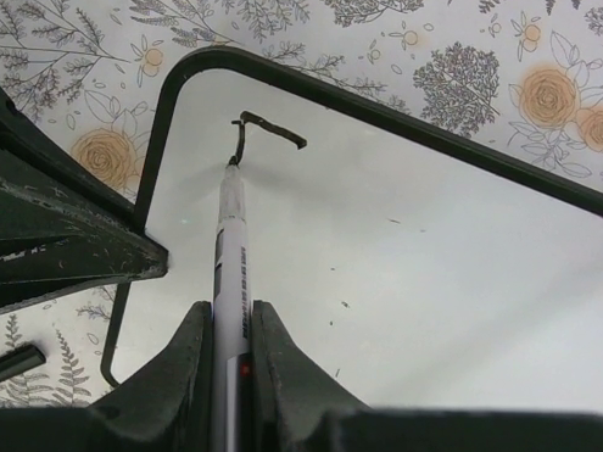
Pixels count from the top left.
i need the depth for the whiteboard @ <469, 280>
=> The whiteboard @ <469, 280> sits about 20.2 cm away.
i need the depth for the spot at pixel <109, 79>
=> The spot at pixel <109, 79> sits about 31.6 cm away.
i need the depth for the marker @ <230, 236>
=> The marker @ <230, 236> sits about 15.1 cm away.
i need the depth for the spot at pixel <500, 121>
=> The spot at pixel <500, 121> sits about 36.0 cm away.
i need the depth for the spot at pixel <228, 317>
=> The spot at pixel <228, 317> sits about 12.3 cm away.
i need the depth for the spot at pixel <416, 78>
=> The spot at pixel <416, 78> sits about 35.1 cm away.
